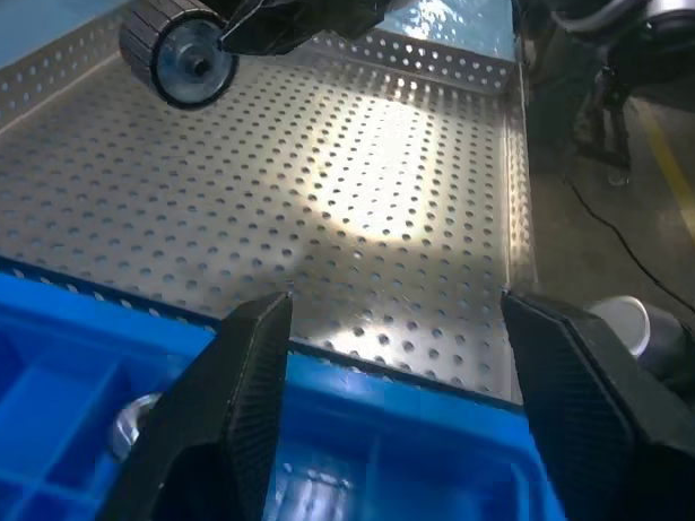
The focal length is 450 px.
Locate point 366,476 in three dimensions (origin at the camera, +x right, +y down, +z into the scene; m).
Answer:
(0.008, 0.095, 0.190)

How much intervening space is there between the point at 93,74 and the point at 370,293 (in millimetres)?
355

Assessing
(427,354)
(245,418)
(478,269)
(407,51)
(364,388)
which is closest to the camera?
(245,418)

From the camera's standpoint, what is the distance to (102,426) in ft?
0.584

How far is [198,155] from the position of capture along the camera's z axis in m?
0.362

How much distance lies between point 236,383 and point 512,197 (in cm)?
35.7

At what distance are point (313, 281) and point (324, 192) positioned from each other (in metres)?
0.093

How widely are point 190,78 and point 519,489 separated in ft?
0.719

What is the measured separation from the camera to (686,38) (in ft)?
0.847

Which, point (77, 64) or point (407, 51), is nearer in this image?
point (77, 64)

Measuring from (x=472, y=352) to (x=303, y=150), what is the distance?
0.224m

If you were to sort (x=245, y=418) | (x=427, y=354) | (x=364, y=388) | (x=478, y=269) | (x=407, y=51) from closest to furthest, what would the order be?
(x=245, y=418), (x=364, y=388), (x=427, y=354), (x=478, y=269), (x=407, y=51)

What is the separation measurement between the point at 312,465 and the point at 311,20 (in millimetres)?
191

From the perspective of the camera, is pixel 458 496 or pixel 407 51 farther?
pixel 407 51

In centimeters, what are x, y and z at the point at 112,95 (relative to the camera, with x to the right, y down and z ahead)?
(-21.6, -15.2, 40.3)

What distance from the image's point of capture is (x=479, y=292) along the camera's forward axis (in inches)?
12.06

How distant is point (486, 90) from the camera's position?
0.509 meters

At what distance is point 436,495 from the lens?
19.0 cm

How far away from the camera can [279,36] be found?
7.11 inches

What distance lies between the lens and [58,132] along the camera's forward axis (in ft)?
1.172

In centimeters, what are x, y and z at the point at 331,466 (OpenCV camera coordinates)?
(-0.7, 9.2, 19.4)

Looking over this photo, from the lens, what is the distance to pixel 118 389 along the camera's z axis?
18.4 cm
